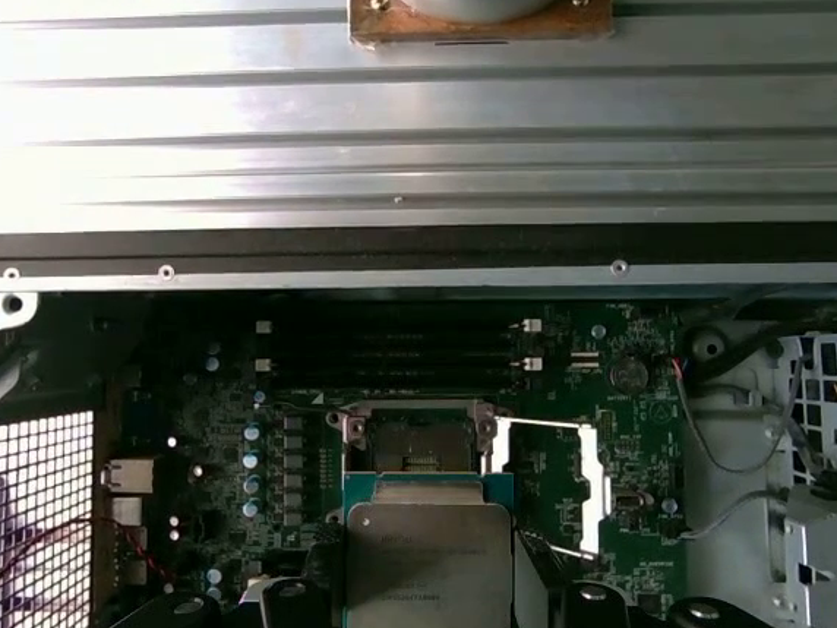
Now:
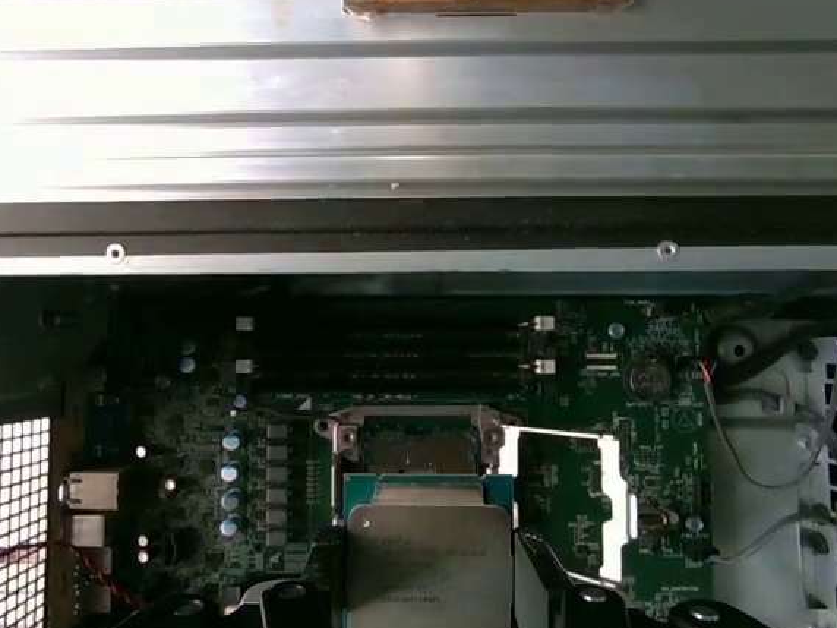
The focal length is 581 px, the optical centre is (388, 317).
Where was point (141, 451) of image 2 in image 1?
[172, 441]
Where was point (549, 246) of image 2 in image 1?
[521, 265]
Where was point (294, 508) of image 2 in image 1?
[309, 492]
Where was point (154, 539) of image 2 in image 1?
[184, 520]
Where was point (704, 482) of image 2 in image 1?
[678, 468]
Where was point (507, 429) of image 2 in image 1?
[499, 420]
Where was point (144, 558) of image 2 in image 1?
[175, 536]
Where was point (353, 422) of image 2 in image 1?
[361, 414]
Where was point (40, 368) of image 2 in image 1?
[89, 367]
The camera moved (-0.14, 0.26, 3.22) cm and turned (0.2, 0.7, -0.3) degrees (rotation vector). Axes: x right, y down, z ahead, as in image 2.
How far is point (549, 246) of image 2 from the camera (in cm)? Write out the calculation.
Same point in image 1: (521, 265)
Lens distortion: small
Corrected for the turn = (521, 265) rotated by (-0.2, -0.7, 0.3) degrees = (514, 268)
Disparity in x = 514 - 549 = -35 px
Pixels from centre = 514 - 388 = 126 px
Depth = (focal length * move right - pixels from centre * move ahead) / disparity = (581 * (-0.14) - 126 * 3.22) / (-35) = (-81.34 - 405.72) / (-35) = -487.06 / (-35) = 13.9 cm
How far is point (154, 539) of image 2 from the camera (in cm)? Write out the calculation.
Same point in image 1: (184, 520)
Lens distortion: small
Corrected for the turn = (184, 520) rotated by (-0.2, -0.7, 0.3) degrees = (175, 522)
Disparity in x = 175 - 154 = 21 px
Pixels from centre = 175 - 388 = -213 px
Depth = (focal length * move right - pixels from centre * move ahead) / disparity = (581 * (-0.14) - (-213) * 3.22) / 21 = (-81.34 - (-685.86)) / 21 = 604.52 / 21 = 28.8 cm
